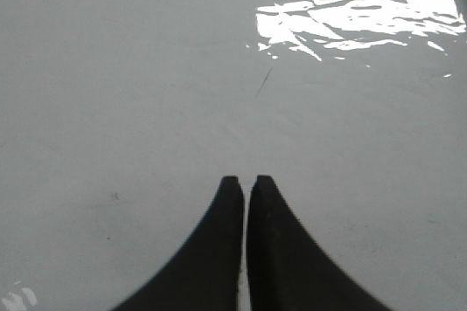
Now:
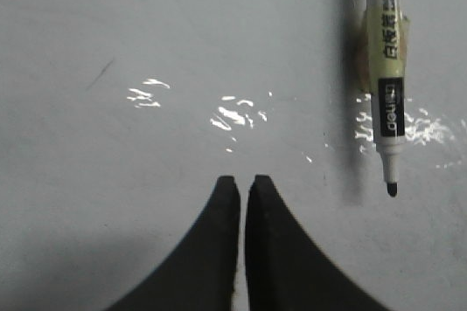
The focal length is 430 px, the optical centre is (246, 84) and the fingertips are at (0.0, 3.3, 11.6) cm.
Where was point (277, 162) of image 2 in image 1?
[457, 139]
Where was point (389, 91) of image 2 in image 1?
out of view
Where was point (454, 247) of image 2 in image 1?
out of view
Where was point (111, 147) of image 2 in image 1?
[287, 142]
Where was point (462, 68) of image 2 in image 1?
out of view
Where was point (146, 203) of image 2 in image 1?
[331, 193]
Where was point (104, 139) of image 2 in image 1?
[279, 136]
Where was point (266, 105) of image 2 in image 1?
[421, 83]
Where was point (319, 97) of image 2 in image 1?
out of view
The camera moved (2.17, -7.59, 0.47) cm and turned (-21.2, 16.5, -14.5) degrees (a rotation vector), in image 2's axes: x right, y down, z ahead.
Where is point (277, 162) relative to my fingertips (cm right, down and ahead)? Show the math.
In image 1: (457, 139)
Lens distortion: small
Corrected for the turn = (457, 139) rotated by (21.2, -16.5, 14.5) degrees = (321, 13)
Shift in y = 13 - 162 = -149 px
Pixels from centre = 13 - 84 = -71 px
Depth = (focal length × move down - pixels from centre × move ahead) / shift = (430 × (-7.59) - (-71) × 0.47) / (-149) = (-3263.7 - (-33.37)) / (-149) = -3230.33 / (-149) = 21.7 cm
Right of the camera = (x - centre x) × depth / focal length = (277 - 246) × 21.7 / 430 = 1.6 cm
Down from the camera = (y - centre y) × depth / focal length = (162 - 84) × 21.7 / 430 = 3.9 cm
Offset = (right, down, depth) - fingertips = (1.6, 3.9, 21.7) - (0.0, 3.3, 11.6) = (1.6, 0.6, 10.1) cm
Between the fingers? no
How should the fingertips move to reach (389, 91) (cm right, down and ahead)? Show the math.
In image 1: out of view, so can't triangulate
Estimated depth ≈ 20.0 cm
Right of the camera = (x - centre x) × depth / focal length = (389 - 246) × 20.0 / 430 = 6.7 cm
Down from the camera = (y - centre y) × depth / focal length = (91 - 84) × 20.0 / 430 = 0.3 cm
Offset = (right, down, depth) - fingertips = (6.7, 0.3, 20.0) - (0.0, 3.3, 11.6) = (6.7, -3.0, 8.4) cm
Between the fingers? no
